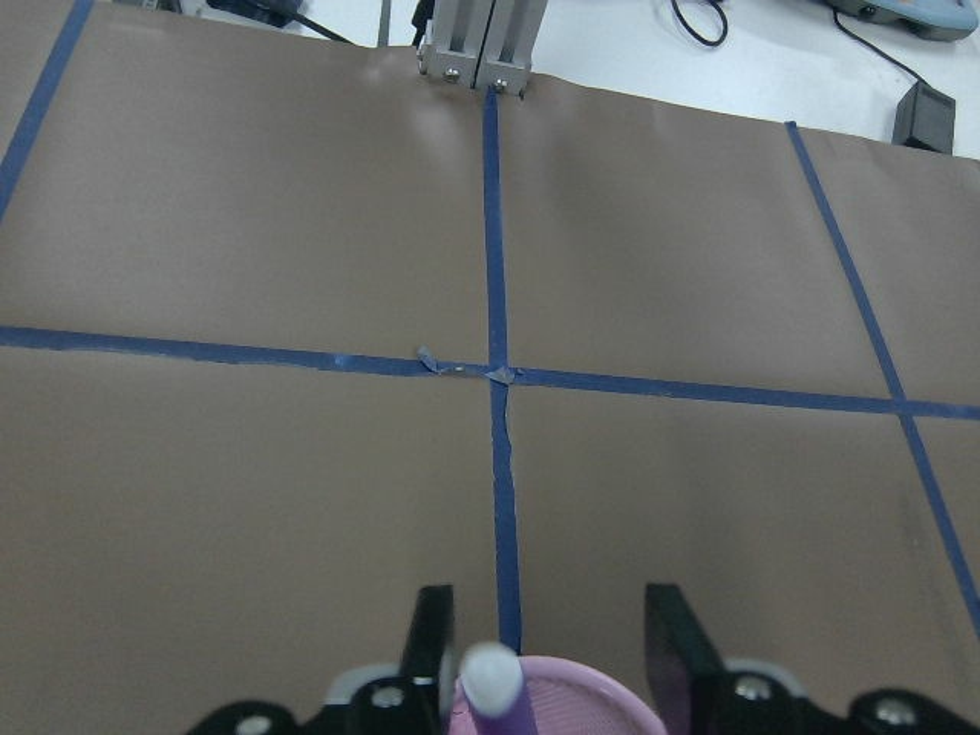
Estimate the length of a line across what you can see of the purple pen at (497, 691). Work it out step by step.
Real size ≈ 1.8 cm
Endpoints: (468, 699), (524, 684)
Size in the image = √((524 - 468)² + (699 - 684)²) = 58 px
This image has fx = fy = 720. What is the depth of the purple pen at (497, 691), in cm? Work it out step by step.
Depth = focal length · real size / size in the image = 720 · 1.8 / 58 = 22.3 cm
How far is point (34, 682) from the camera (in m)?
0.246
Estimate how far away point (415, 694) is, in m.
0.105
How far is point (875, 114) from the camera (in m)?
0.675
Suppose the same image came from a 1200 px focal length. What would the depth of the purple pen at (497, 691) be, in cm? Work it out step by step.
Depth = focal length · real size / size in the image = 1200 · 1.8 / 58 = 37.2 cm
